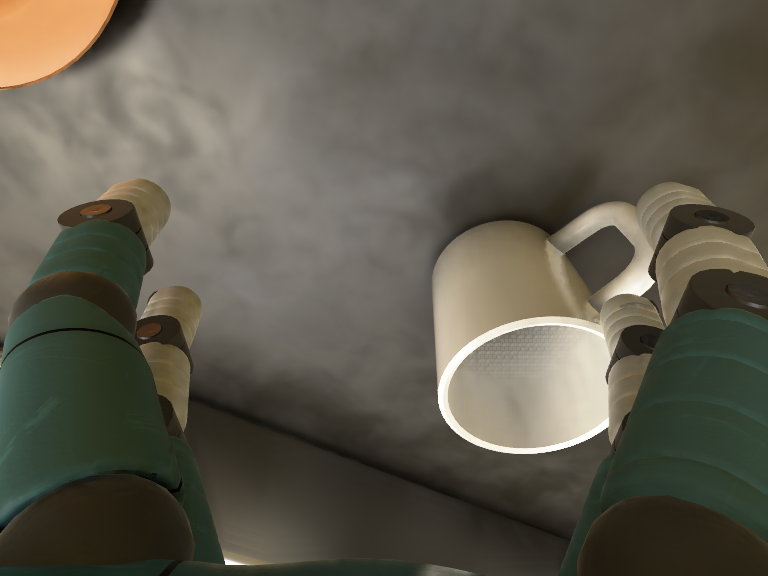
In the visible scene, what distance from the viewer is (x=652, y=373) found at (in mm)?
64

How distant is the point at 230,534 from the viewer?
0.264m

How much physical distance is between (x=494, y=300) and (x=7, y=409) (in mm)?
152

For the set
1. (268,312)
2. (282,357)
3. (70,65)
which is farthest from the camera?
(282,357)

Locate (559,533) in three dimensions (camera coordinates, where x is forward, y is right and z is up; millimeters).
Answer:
(408, 163, -228)

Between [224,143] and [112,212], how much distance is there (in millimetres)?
129

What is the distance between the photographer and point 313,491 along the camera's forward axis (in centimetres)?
31.1

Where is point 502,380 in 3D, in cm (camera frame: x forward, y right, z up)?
(23.5, 6.3, -5.0)

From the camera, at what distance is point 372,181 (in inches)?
8.93

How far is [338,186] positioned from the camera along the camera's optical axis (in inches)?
9.01

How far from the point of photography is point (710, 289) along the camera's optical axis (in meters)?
0.073

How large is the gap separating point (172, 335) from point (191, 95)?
13.7cm

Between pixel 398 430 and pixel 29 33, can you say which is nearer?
pixel 29 33

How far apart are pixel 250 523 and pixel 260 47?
0.877 feet

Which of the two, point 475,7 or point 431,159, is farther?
point 431,159

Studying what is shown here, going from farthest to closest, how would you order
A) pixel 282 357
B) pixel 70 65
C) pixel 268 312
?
pixel 282 357 → pixel 268 312 → pixel 70 65

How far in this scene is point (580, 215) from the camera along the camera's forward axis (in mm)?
209

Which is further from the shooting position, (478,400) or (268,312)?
(268,312)

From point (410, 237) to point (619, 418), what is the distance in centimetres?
15.8

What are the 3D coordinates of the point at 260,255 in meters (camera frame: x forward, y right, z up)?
(0.254, -0.071, 0.019)

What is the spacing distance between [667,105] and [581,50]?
50 millimetres

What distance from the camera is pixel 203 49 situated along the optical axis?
196 mm

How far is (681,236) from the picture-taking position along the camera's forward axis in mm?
94
